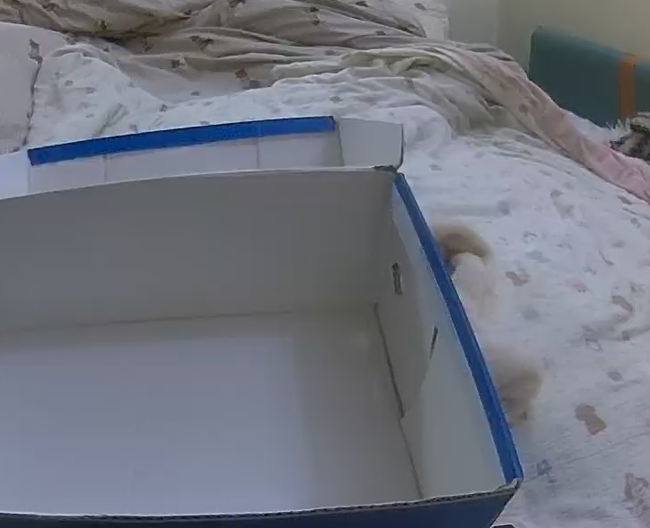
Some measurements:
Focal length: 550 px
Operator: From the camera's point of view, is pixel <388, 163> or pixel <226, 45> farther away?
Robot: pixel <226, 45>
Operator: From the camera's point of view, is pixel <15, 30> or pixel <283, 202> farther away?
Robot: pixel <15, 30>
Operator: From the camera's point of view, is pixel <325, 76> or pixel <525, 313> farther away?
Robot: pixel <325, 76>
